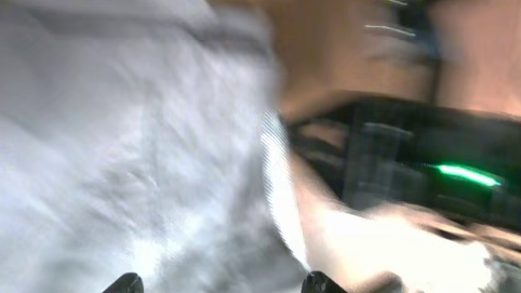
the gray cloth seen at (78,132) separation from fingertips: 17.8 cm.
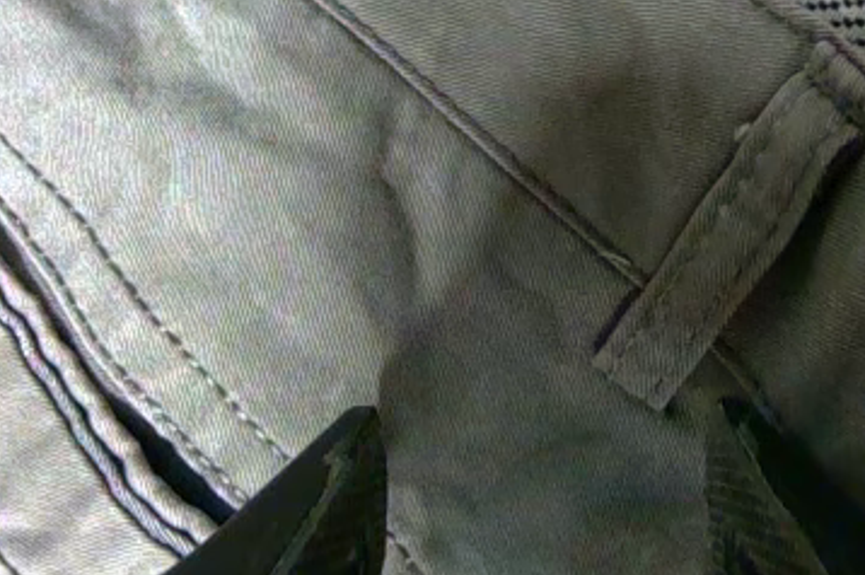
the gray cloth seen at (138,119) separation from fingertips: 9.1 cm.
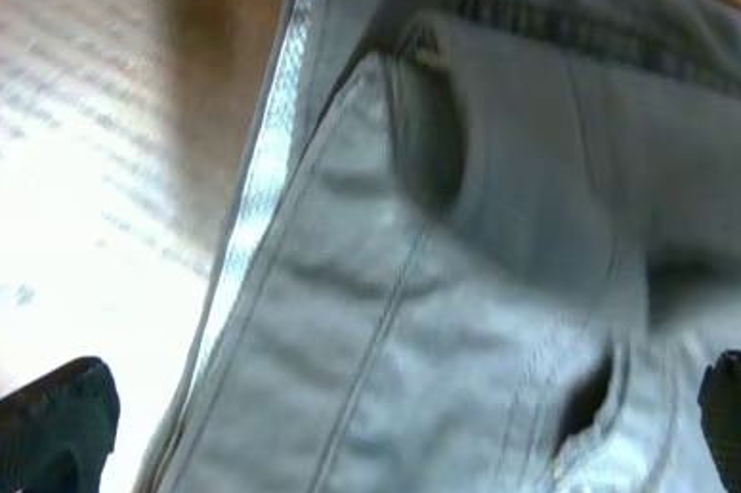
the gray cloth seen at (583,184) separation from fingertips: 10.4 cm.
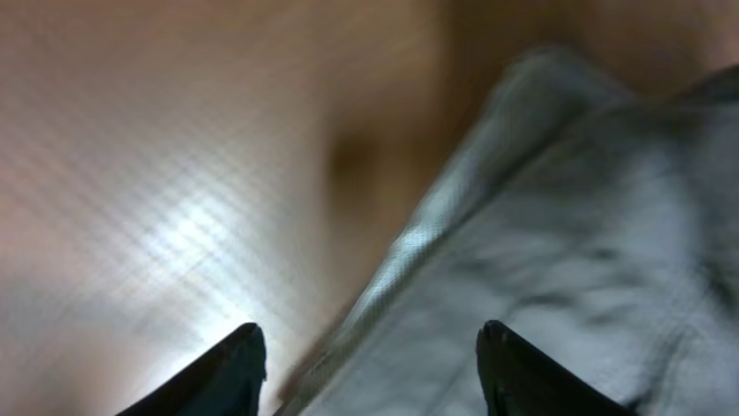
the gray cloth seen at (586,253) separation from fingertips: 12.4 cm.
